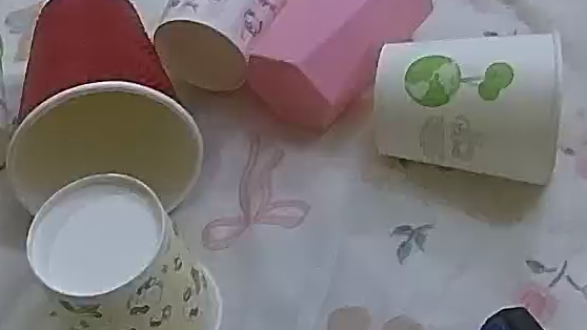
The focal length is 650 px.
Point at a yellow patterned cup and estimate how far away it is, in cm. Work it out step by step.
Location: (130, 293)
Edges: (62, 322), (183, 242)
Span in the image = √((183 - 62)² + (322 - 242)²) = 145 px
True span ≈ 5.3 cm
Distance = focal length · true span / span in the image = 650 · 5.3 / 145 = 23.8 cm
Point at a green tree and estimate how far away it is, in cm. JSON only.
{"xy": [497, 83], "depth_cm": 24.5}
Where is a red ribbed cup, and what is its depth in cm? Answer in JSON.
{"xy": [94, 105], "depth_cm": 26.2}
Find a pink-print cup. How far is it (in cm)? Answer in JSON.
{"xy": [225, 5], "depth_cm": 31.3}
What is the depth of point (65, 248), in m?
0.226
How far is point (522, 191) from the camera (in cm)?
27.2
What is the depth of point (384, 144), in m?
0.282
